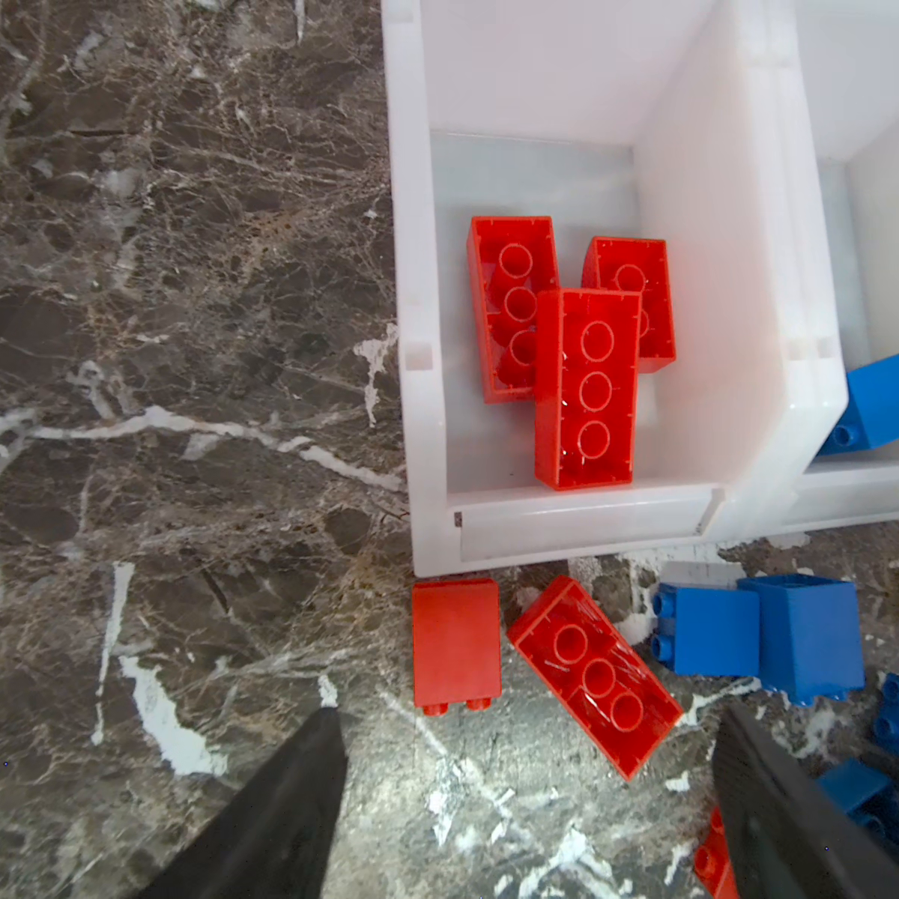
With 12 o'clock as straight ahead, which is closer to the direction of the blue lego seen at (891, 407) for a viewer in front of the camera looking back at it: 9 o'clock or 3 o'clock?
9 o'clock
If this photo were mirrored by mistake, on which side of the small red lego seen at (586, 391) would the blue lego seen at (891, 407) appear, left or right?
left
